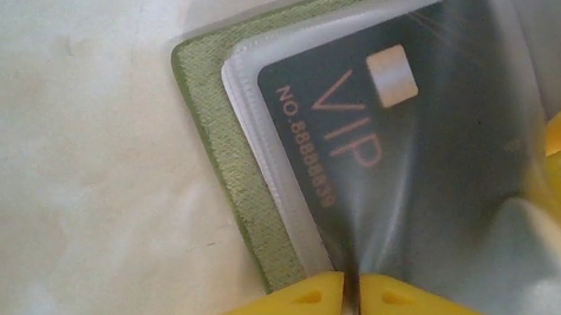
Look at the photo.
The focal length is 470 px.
If a hook dragged the dark VIP card seen at (392, 148) horizontally until it lined up with the picture's centre, would it move left or right?
Left.
Suppose a robot drags the dark VIP card seen at (392, 148) a little to the left. Relative to the image, is that away from the centre or toward the centre?
Toward the centre.
